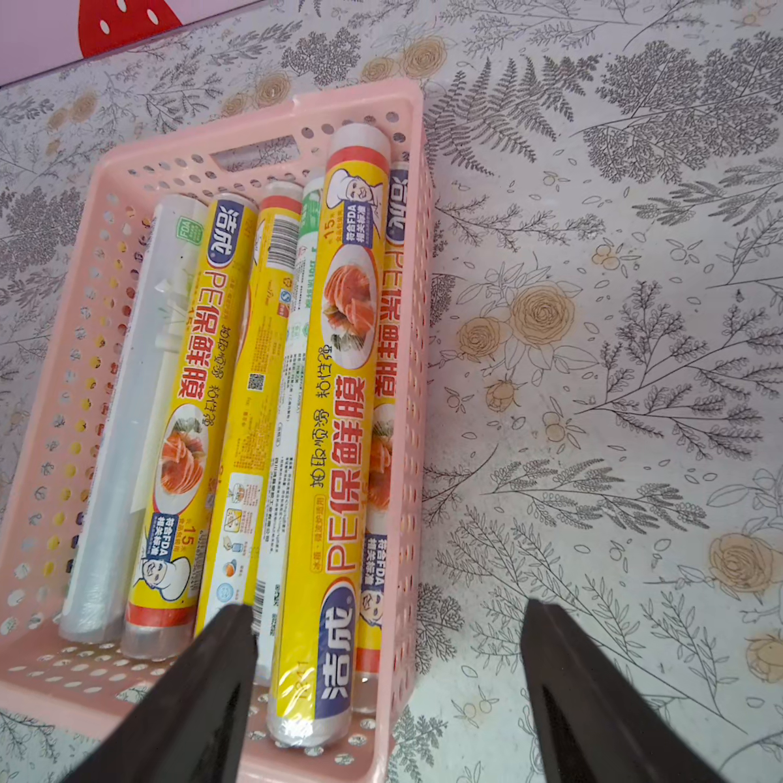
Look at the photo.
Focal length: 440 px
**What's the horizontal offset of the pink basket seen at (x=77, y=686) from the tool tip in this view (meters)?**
Left 0.170 meters.

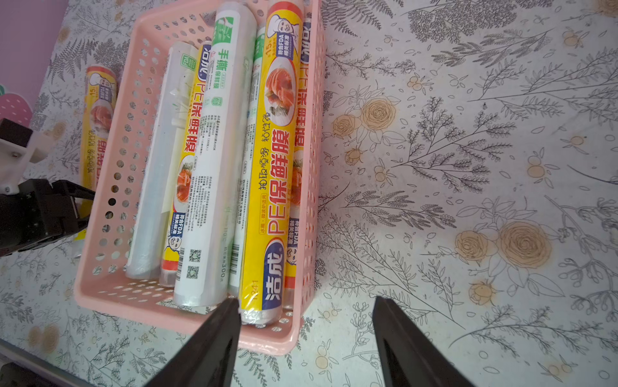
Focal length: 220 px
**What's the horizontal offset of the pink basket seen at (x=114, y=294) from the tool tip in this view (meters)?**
Left 0.208 meters.

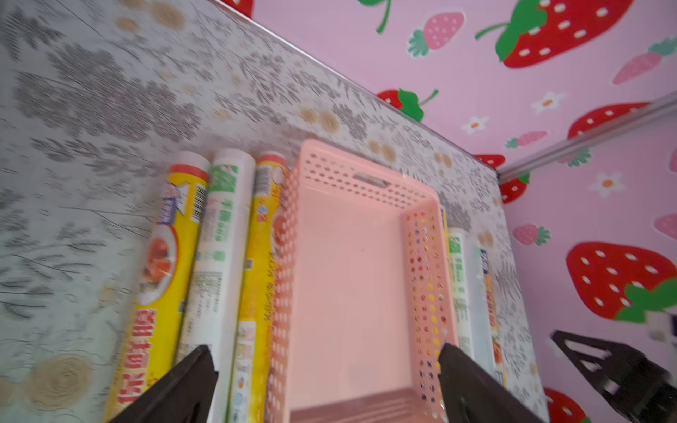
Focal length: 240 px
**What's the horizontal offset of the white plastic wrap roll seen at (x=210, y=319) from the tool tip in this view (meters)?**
Left 0.113 meters.

